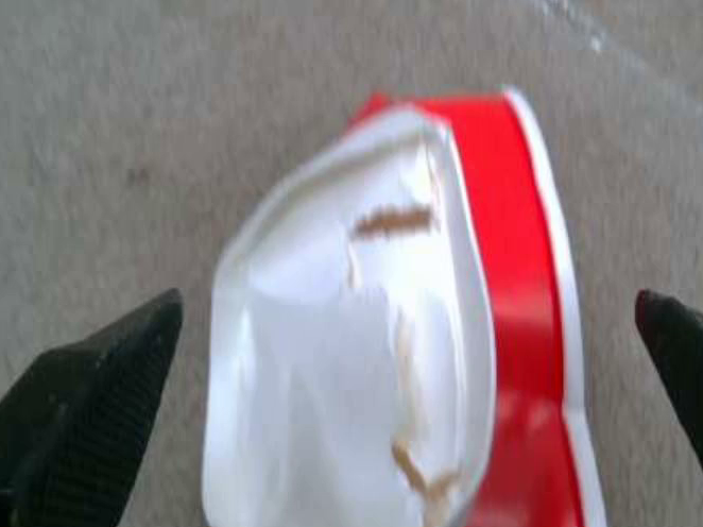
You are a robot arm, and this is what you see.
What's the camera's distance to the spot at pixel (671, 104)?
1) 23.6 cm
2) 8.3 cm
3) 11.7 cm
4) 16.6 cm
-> 1
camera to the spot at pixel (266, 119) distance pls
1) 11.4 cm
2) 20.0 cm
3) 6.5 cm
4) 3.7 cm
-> 2
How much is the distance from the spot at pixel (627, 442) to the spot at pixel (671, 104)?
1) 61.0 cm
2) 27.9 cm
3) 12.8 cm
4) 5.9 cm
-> 3
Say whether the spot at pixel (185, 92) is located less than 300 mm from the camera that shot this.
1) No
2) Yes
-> 2
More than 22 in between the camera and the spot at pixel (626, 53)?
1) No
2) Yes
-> 1
